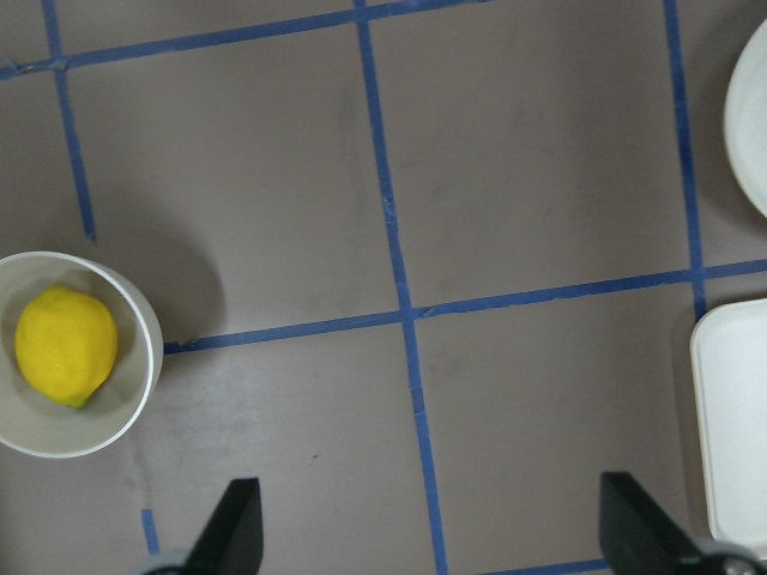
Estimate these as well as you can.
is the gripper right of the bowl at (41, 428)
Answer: yes
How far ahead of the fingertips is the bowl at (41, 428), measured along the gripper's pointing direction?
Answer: 25.6 cm forward.
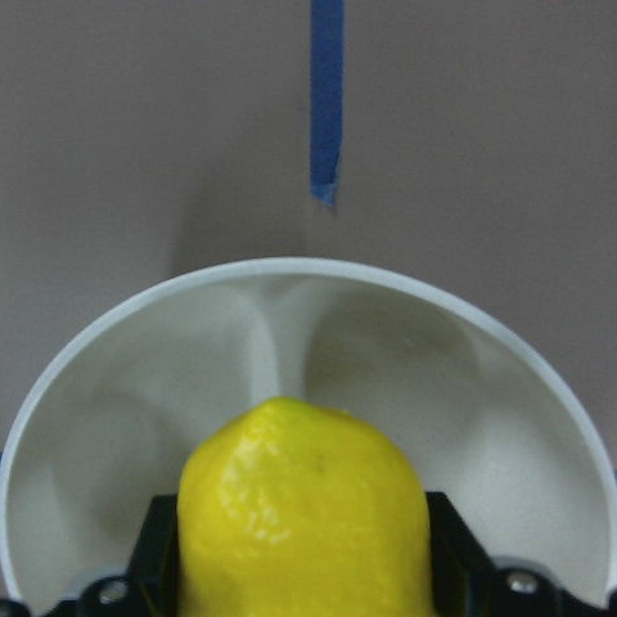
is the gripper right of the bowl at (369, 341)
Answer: no
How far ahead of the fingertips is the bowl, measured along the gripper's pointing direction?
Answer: 4.7 cm forward.
